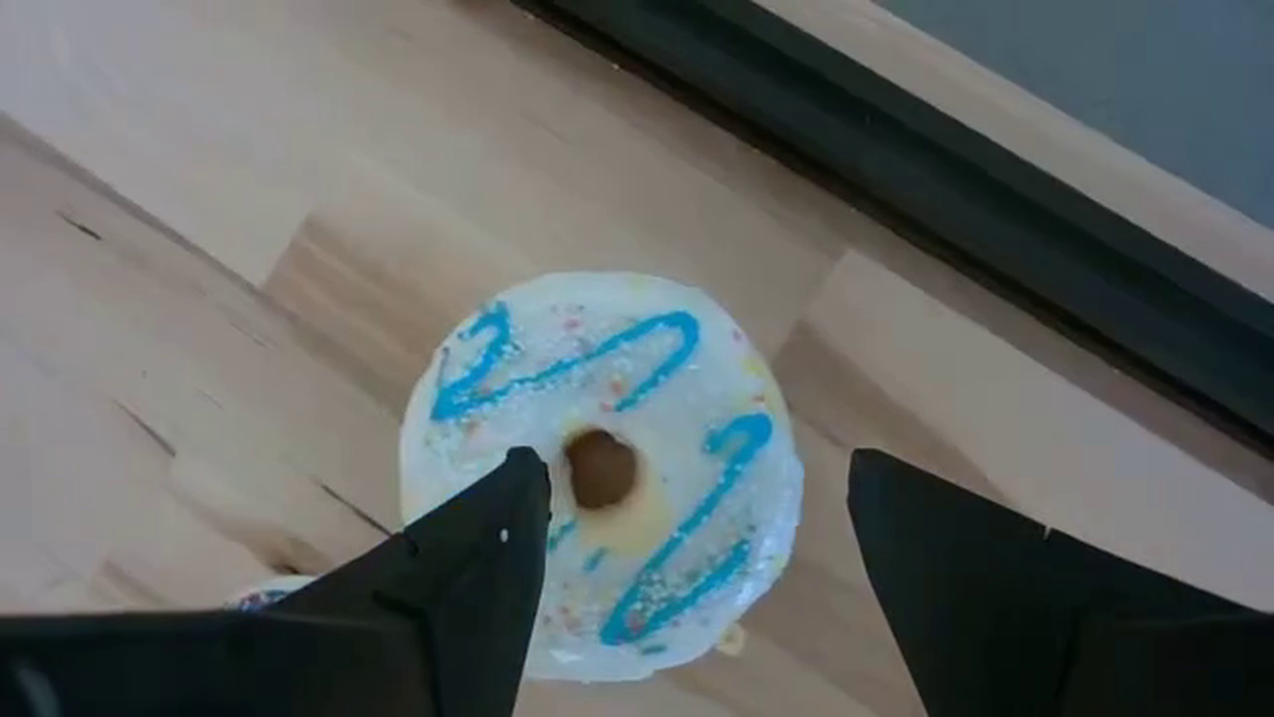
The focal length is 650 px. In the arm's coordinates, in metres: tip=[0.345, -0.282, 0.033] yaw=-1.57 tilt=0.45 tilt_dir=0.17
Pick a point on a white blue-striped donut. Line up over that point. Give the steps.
White blue-striped donut: at (602, 473)
Where the gripper would land: (700, 471)
Error right in the image ≈ -0.019 m
Error up in the image ≈ -0.001 m
Image right, in the arm's axes = (cos(yaw), sin(yaw)) = (cos(-1.57), sin(-1.57)) = (0.001, -1.000)
Image up, in the arm's axes = (-sin(yaw), cos(yaw)) = (1.000, 0.001)
Move = error right * image right + error up * image up = -0.019 * (0.001, -1.000) + (-0.001) * (1.000, 0.001) = (-0.001, 0.019) m
Target = tip + move = (0.345, -0.282) + (-0.001, 0.019) = (0.344, -0.263) m
Distance to move = sqrt((-0.001)^2 + 0.019^2) = 0.019 m
Lined up already (within 0.02 m)? 0.019 < 0.02, so yes
